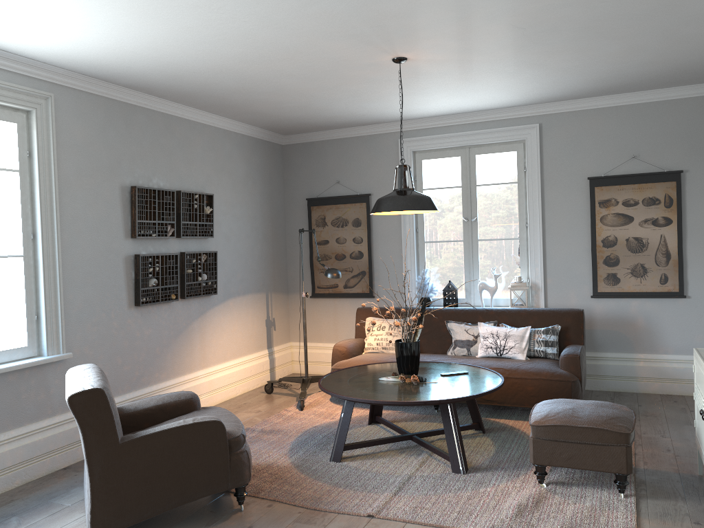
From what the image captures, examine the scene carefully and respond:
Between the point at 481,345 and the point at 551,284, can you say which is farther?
the point at 551,284

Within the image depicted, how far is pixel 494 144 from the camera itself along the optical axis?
616cm

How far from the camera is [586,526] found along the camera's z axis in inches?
118

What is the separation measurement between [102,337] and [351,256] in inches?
115

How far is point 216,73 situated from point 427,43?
61.2 inches

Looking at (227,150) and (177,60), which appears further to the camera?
(227,150)

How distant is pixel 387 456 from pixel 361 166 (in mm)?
3491

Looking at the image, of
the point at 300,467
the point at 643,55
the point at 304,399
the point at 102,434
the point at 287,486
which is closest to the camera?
the point at 102,434

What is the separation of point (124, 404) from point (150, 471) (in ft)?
2.61

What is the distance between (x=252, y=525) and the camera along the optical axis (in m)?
3.19

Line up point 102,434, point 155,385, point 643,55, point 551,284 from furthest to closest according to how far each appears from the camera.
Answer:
1. point 551,284
2. point 155,385
3. point 643,55
4. point 102,434

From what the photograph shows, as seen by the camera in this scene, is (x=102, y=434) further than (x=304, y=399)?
No

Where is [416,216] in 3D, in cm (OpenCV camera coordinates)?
(69, -46, 651)

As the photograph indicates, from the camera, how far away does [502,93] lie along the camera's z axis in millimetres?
5354

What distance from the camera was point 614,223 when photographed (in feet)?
18.5

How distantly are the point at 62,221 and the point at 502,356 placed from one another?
361cm

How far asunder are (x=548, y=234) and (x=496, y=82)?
1688 mm

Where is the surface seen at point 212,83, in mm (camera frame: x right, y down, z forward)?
(-1076, -1364, 4710)

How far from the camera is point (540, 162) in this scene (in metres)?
5.89

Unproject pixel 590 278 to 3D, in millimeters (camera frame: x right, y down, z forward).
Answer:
(2258, 178, 5779)

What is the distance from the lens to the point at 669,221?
5.46 meters

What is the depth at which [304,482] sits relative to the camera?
3.72 meters

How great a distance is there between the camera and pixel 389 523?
3.15 meters
